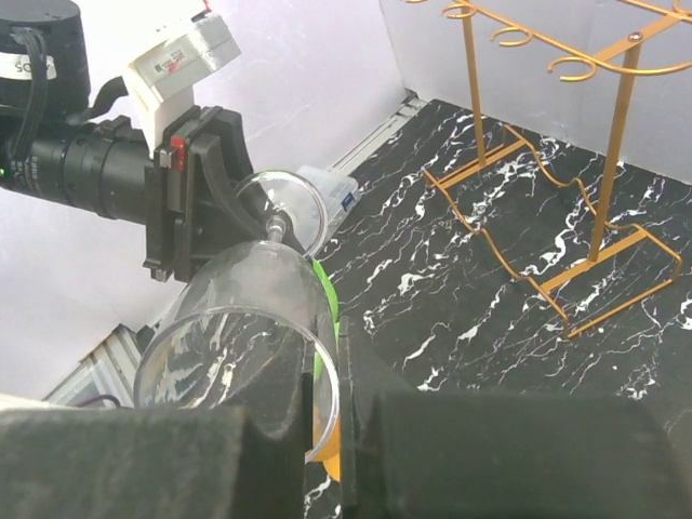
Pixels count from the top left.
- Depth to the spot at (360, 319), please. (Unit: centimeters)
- 69.2 cm
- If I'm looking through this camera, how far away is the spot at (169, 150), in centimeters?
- 25.3 cm
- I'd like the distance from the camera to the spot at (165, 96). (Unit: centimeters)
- 23.9 cm
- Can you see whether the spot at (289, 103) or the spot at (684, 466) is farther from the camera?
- The spot at (289, 103)
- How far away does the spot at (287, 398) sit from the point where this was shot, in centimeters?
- 8.0 cm
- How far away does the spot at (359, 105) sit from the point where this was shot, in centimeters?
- 95.8 cm
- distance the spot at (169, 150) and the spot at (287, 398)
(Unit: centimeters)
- 21.0 cm
